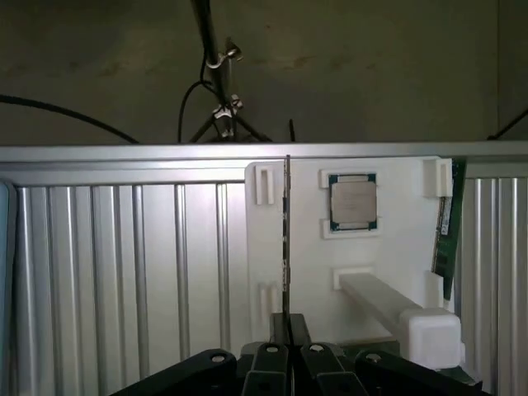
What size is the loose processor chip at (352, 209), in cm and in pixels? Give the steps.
Real size: about 5.2 cm
Opposite edges: (352, 173), (352, 229)
Apparent size = 229 - 173 = 56 px
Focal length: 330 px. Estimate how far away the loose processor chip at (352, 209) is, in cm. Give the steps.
Depth = focal length * real size / apparent size = 330 * 5.2 / 56 = 30.6 cm
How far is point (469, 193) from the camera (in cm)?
32.7
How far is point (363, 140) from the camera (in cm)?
118.8
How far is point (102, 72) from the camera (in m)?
1.12
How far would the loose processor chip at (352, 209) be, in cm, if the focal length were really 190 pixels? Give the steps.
Depth = focal length * real size / apparent size = 190 * 5.2 / 56 = 17.6 cm
